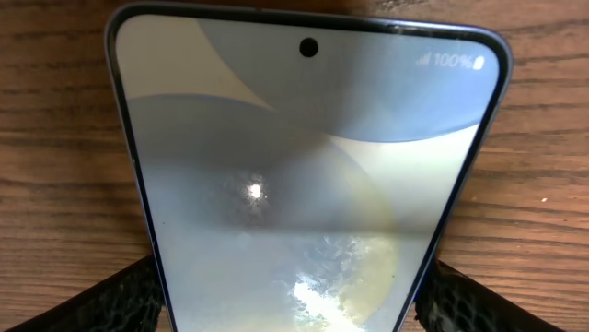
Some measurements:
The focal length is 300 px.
* **distance camera to point (393, 203):** 72 millimeters.
* **range to point (70, 316):** 58 millimeters.
* **nearer to lens (point (110, 200) / point (160, 90)):** Point (160, 90).
